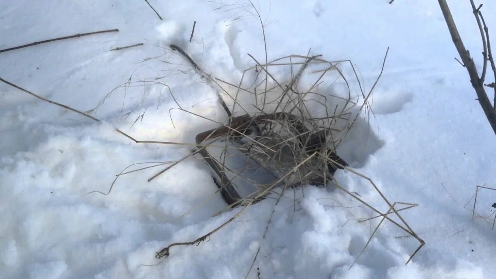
How far does the wooden stick at pixel (127,47) extend at its longest in meters?
0.09 m

Confirm or deny: the wooden stick at pixel (127,47) is wider than 0.02 m.
no

